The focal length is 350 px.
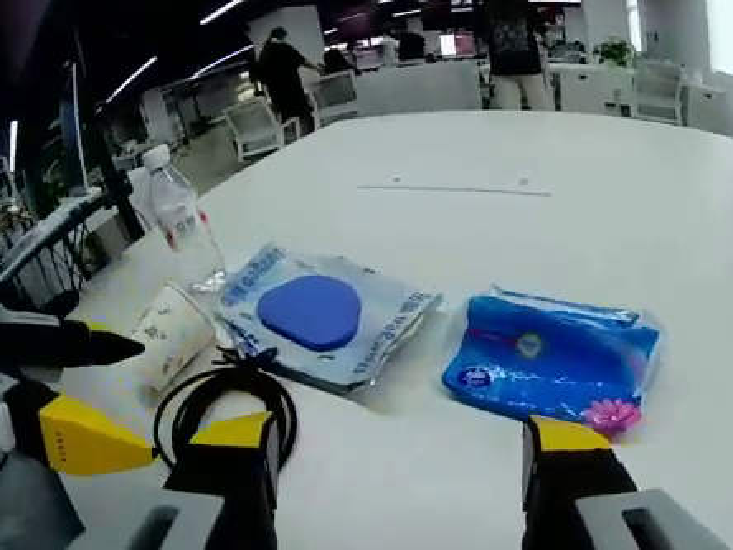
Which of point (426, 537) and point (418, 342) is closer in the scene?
point (426, 537)

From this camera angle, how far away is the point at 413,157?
2.045ft

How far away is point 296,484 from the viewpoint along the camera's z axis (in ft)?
0.593

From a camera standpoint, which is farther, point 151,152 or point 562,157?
point 562,157

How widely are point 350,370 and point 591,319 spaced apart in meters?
0.166

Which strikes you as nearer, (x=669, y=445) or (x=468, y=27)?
(x=669, y=445)

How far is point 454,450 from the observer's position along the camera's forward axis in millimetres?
179

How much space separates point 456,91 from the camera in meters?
1.013

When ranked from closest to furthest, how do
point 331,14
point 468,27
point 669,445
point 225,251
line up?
point 669,445, point 225,251, point 468,27, point 331,14

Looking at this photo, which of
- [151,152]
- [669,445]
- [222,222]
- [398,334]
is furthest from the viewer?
[222,222]

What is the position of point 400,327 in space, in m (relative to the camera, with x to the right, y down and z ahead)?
(0.024, 0.038, 0.245)

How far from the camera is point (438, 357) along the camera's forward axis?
240 mm

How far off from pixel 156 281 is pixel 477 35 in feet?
11.127

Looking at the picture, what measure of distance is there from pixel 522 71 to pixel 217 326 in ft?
8.753

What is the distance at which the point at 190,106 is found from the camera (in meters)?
4.510

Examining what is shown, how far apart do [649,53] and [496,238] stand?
5338mm

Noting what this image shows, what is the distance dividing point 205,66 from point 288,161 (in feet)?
17.078

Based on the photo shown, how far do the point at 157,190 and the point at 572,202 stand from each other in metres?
0.491

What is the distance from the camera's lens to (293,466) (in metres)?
0.191

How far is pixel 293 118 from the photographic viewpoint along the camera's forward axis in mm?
2928

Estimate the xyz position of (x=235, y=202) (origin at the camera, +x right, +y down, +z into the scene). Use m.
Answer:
(-0.263, -0.142, 0.646)

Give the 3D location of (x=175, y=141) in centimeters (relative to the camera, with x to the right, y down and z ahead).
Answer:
(-303.2, -204.7, 456.2)

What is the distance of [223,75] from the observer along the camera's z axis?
4552 mm
